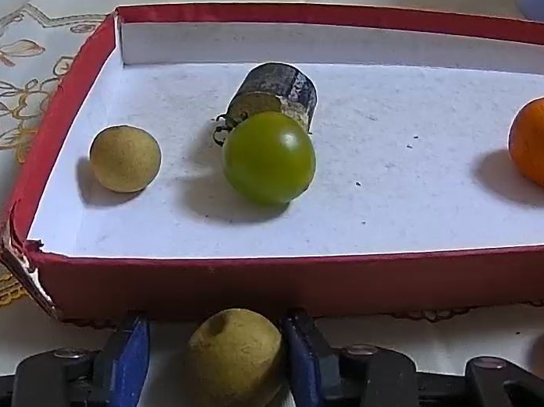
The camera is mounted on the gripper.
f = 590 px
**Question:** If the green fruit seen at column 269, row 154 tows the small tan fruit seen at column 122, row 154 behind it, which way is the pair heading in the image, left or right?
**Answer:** right

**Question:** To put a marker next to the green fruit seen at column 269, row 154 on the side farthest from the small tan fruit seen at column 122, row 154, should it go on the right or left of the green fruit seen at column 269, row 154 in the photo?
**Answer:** right

